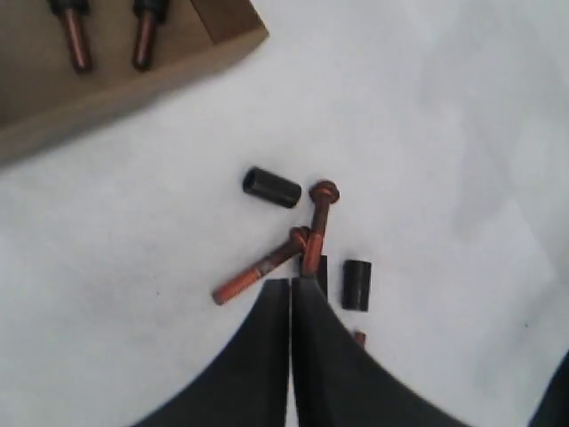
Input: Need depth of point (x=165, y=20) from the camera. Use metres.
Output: 0.259
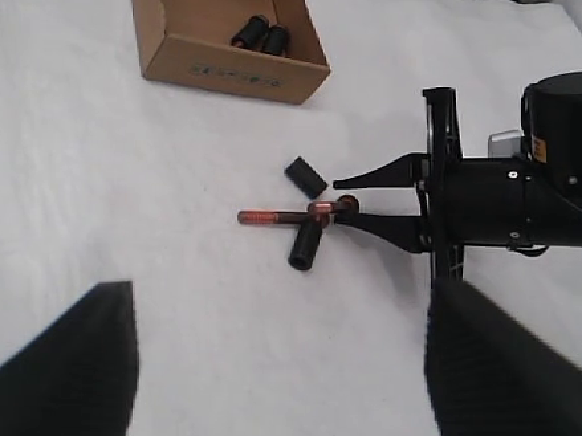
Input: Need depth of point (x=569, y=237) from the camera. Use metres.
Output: 0.424
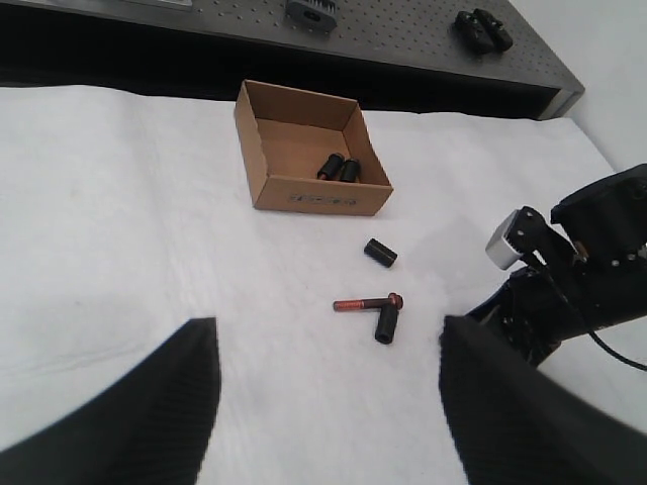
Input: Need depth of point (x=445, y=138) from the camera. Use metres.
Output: 0.779
